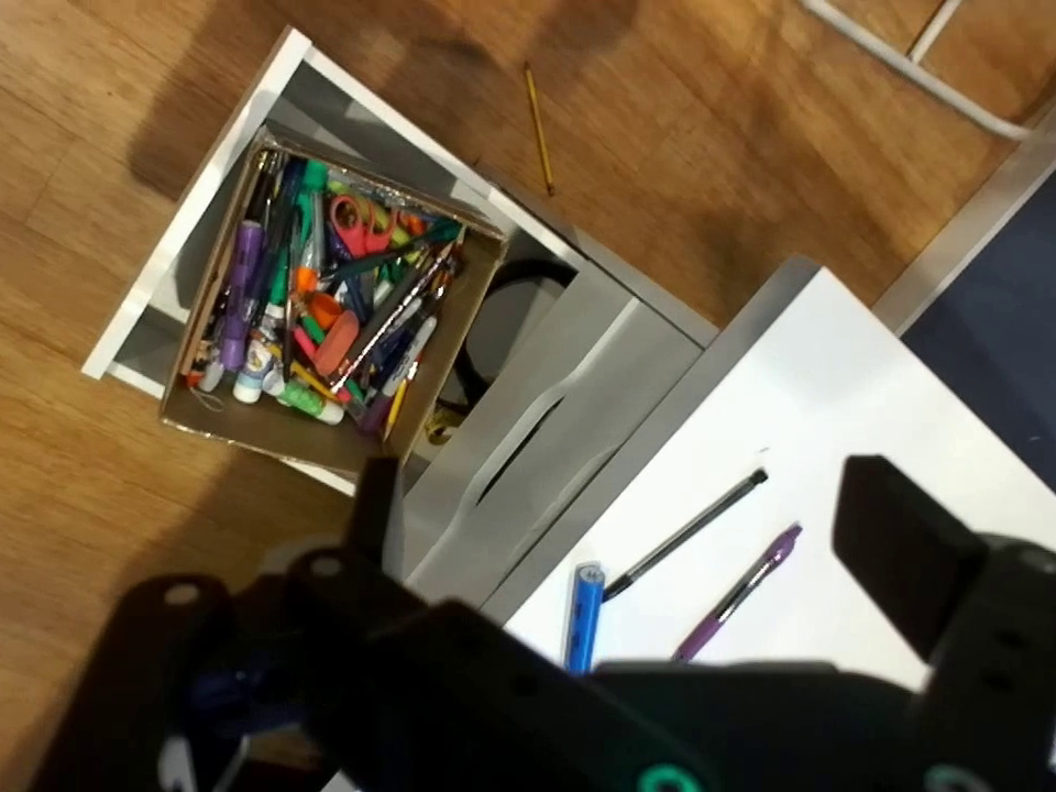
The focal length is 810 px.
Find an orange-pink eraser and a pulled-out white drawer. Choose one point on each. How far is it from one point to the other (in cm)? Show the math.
Orange-pink eraser: pixel (337, 342), depth: about 66.7 cm
Pulled-out white drawer: pixel (160, 272), depth: about 66.6 cm
Gap across the image: about 15.7 cm
Depth gap = 66.7 - 66.6 = 0.1 cm
Straight-line distance = sqrt(gap across the image^2 + depth gap^2) = sqrt(15.7^2 + 0.1^2) = 15.7 cm
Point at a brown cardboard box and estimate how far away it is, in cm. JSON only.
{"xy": [298, 433], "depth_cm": 69.4}
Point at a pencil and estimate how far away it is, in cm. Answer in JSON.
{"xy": [539, 132], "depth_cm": 114.0}
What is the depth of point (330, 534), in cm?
137.3
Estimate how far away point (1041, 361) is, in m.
1.134
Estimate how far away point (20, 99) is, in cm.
99.4
